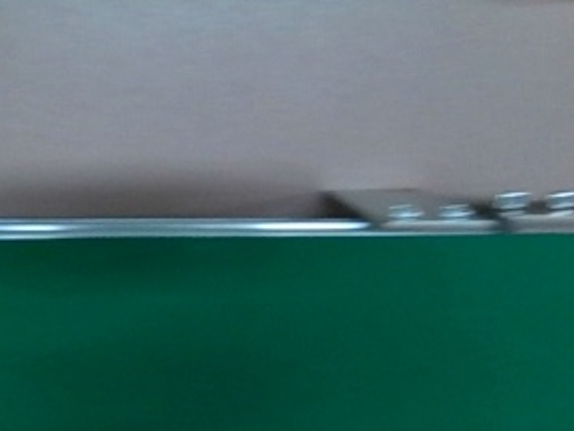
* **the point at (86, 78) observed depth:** 269 mm
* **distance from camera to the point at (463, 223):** 226 mm
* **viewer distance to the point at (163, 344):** 216 mm
